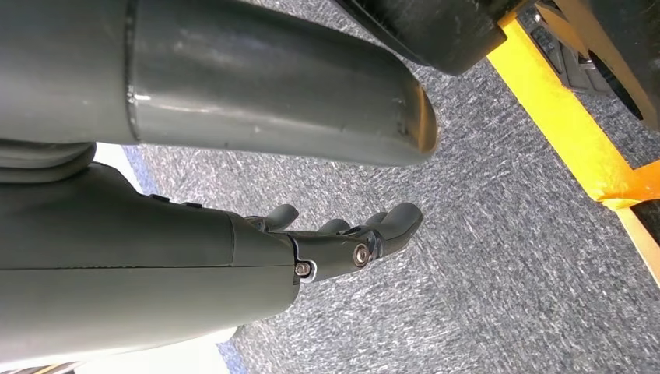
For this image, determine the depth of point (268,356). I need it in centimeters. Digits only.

112.3

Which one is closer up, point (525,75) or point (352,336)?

point (525,75)

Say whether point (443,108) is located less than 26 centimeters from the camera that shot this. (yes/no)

No

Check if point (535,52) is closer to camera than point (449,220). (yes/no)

Yes

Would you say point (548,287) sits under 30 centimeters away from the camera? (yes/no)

No

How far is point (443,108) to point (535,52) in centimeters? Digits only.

17.0

